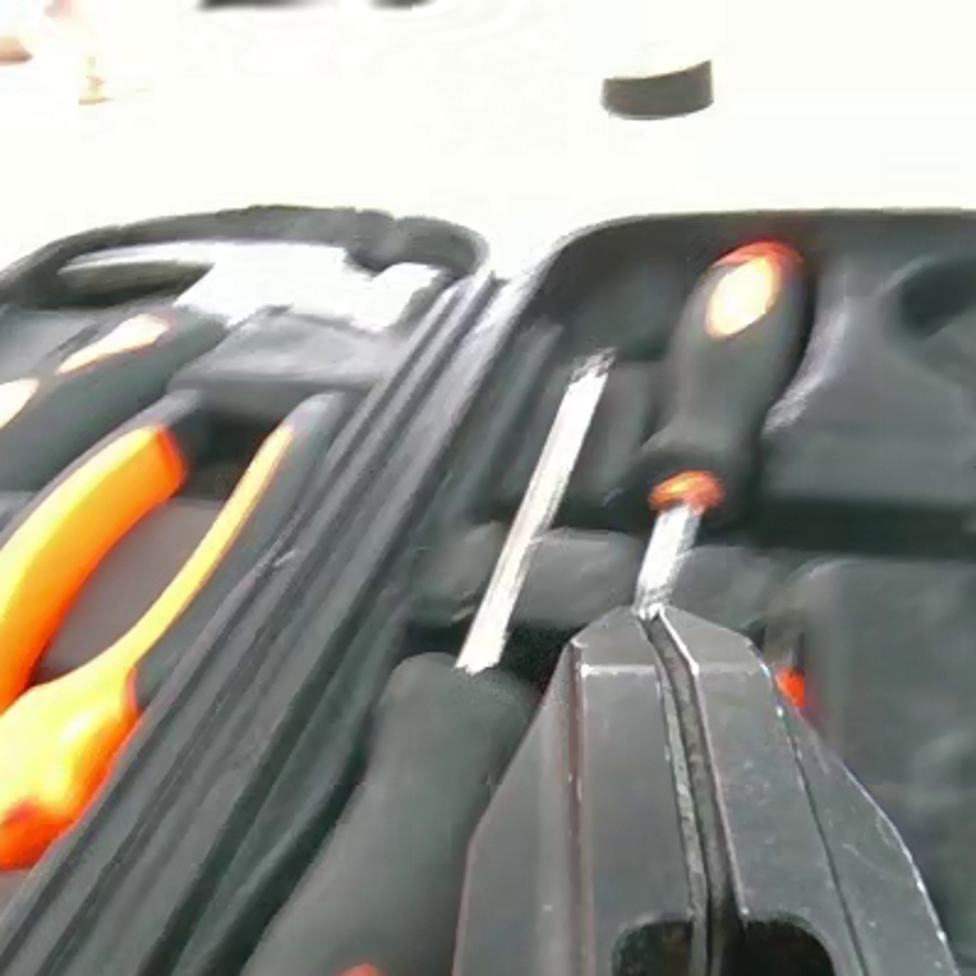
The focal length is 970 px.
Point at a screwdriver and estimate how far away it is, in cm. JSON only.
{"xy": [734, 344], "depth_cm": 18.1}
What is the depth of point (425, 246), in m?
0.229
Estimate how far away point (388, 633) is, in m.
0.146
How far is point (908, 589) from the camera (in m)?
0.151
